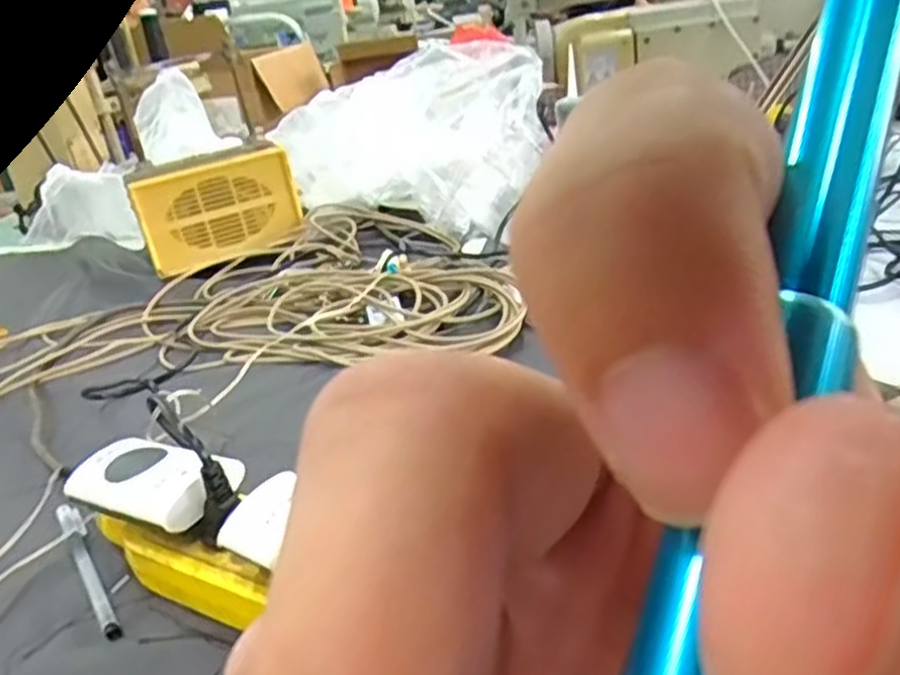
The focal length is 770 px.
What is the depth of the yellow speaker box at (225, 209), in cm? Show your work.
Edge pixels: (140, 229), (295, 181)
True span ≈ 18.9 cm
Span in the image = √((295 - 140)² + (229 - 181)²) = 162 px
Distance = focal length · true span / span in the image = 770 · 18.9 / 162 = 89.8 cm
